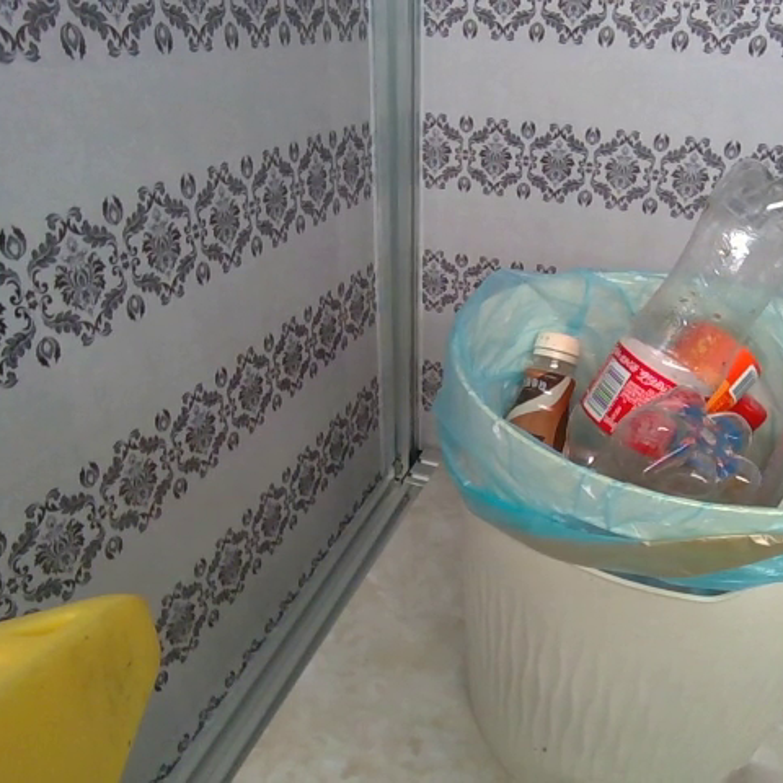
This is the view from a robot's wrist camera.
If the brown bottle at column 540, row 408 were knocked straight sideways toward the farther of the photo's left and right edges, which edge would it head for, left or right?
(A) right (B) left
B
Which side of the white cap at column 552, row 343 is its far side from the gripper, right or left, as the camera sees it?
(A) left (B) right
B
